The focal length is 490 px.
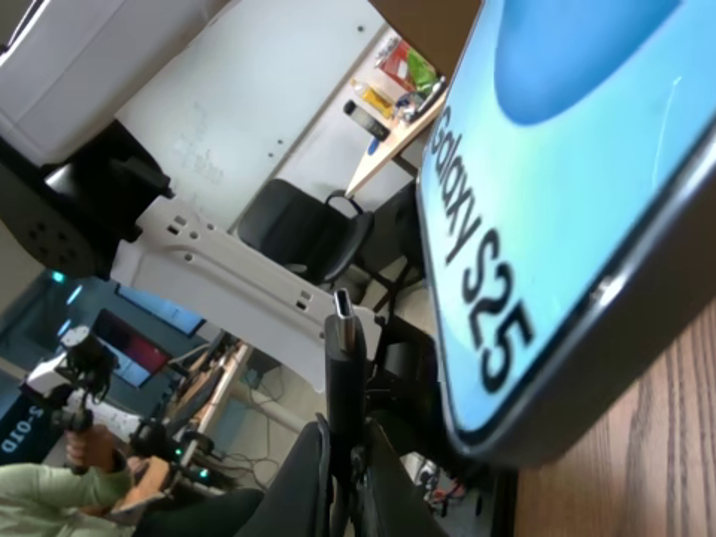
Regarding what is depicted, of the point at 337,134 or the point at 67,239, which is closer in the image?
the point at 67,239

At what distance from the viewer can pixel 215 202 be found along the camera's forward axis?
119.15 inches

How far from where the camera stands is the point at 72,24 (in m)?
0.228

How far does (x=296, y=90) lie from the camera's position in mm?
2535

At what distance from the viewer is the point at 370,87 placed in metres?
2.229

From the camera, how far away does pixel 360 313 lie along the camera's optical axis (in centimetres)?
37.2

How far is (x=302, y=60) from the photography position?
244.4cm

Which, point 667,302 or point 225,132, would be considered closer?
point 667,302

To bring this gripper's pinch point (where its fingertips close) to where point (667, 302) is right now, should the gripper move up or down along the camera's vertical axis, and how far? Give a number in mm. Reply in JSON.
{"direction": "up", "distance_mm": 32}

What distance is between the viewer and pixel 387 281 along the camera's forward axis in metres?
2.601

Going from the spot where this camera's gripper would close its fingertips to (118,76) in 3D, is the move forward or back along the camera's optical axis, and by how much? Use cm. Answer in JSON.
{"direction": "forward", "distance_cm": 15.1}

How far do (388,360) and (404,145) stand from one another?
6.033 feet

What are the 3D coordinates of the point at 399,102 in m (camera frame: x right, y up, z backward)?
(0.178, 0.727, -2.115)

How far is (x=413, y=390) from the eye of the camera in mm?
363

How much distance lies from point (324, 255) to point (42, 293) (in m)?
2.560

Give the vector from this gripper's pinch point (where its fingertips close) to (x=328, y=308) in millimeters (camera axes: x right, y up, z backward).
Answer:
(-20, 5, -269)

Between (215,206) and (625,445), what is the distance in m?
2.954

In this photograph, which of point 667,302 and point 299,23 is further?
point 299,23

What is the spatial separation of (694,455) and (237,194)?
289.7cm

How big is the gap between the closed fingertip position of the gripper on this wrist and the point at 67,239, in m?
0.281

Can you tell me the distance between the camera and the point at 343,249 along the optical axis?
2427 mm

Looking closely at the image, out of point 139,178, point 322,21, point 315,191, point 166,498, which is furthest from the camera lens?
point 315,191

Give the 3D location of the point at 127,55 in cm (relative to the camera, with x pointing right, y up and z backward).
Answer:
(-11.5, 10.6, -23.7)

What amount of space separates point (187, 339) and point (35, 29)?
2009 mm

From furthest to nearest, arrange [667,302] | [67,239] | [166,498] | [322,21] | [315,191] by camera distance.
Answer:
1. [315,191]
2. [322,21]
3. [166,498]
4. [67,239]
5. [667,302]

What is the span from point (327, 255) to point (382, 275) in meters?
0.429

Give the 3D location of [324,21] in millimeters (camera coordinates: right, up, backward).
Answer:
(-163, 1194, -2320)
